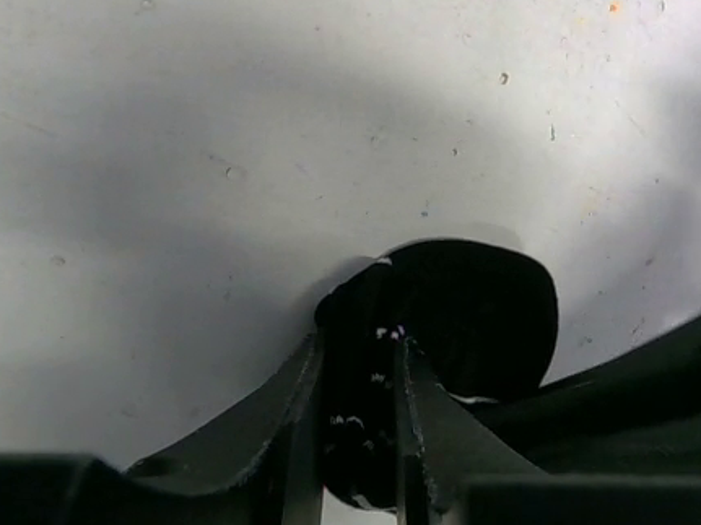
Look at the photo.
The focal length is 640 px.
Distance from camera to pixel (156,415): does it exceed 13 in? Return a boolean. False
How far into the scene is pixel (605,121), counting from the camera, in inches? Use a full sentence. Pixel (605,121) lies at roughly 7.4 in from the camera.
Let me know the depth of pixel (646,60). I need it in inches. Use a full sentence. Measured from the camera, pixel (646,60) is 7.4 in away.
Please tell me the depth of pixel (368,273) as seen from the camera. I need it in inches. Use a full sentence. Along the camera's viewing axis, pixel (368,273) is 6.2 in out.
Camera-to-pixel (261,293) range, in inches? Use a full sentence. The distance from the camera to pixel (261,293) comes out to 5.7 in.
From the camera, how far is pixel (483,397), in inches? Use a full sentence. In camera coordinates, pixel (483,397) has a depth of 7.3 in.
